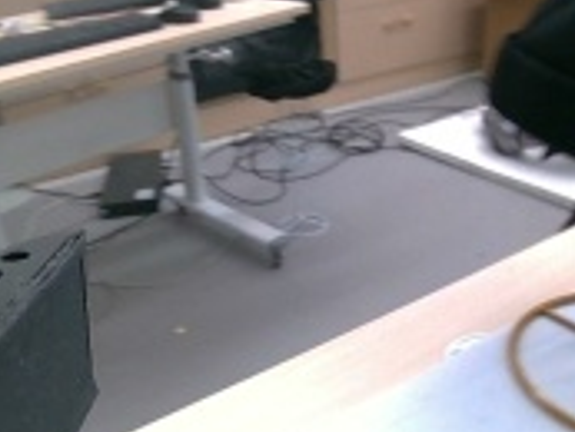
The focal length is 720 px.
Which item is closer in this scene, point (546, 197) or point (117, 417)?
point (117, 417)

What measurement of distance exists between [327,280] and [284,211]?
1.404ft

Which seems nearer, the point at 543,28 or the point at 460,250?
the point at 543,28

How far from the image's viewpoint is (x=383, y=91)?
3052mm

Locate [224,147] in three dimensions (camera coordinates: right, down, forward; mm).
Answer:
(-234, -248, 2671)

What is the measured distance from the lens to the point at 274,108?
282.1cm

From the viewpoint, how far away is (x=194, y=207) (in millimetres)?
2048

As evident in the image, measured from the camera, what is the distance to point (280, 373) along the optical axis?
474 mm

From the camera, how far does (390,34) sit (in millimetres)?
2968

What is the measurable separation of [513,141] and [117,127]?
1.21 m

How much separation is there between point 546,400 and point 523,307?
0.12 meters

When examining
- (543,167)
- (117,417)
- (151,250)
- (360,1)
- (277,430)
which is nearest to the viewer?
(277,430)

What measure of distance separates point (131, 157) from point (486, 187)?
1188mm

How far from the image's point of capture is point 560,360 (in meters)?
0.45

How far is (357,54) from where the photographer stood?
2.92 meters

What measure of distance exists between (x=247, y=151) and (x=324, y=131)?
0.32 metres

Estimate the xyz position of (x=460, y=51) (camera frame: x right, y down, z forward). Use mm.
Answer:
(751, -714, 3188)

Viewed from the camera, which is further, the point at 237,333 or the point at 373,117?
the point at 373,117

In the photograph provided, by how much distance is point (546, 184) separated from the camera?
2.10 m

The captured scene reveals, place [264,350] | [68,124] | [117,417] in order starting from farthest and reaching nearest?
[68,124] > [264,350] > [117,417]

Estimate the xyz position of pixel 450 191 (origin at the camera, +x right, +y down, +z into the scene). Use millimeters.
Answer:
(491, -73, 2198)

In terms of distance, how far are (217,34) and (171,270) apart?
667 mm

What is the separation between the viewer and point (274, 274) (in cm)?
183.0
